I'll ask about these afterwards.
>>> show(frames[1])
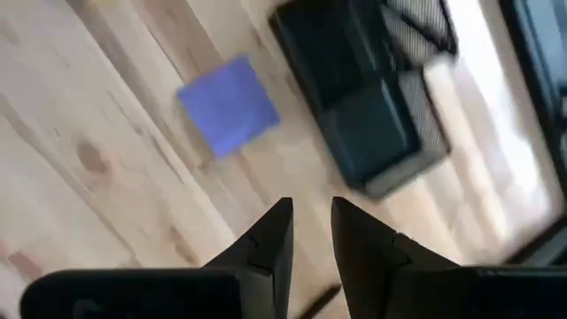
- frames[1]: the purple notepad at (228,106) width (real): 7.7 centimetres
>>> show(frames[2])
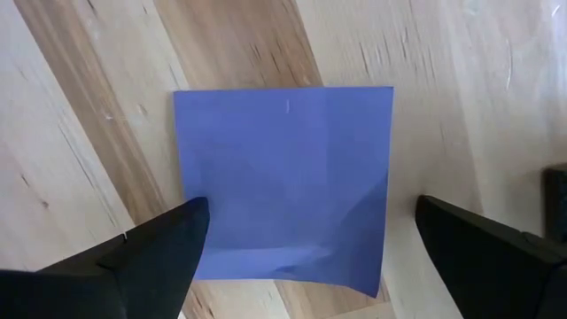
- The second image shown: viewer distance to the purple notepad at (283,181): 9.7 centimetres
